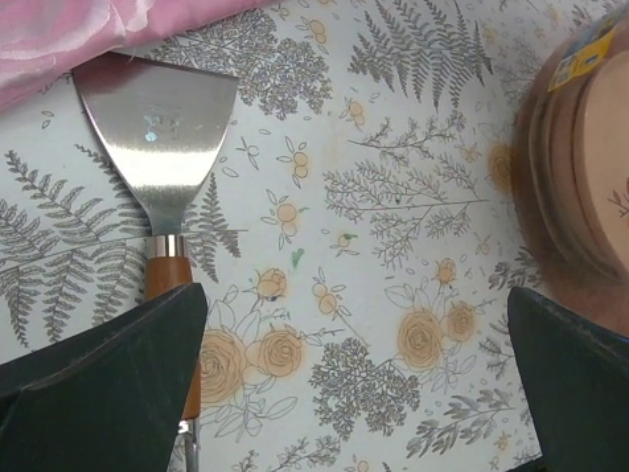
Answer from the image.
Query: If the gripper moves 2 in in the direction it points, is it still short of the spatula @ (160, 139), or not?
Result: yes
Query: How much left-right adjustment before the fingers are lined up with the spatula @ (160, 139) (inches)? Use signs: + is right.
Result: -4.1
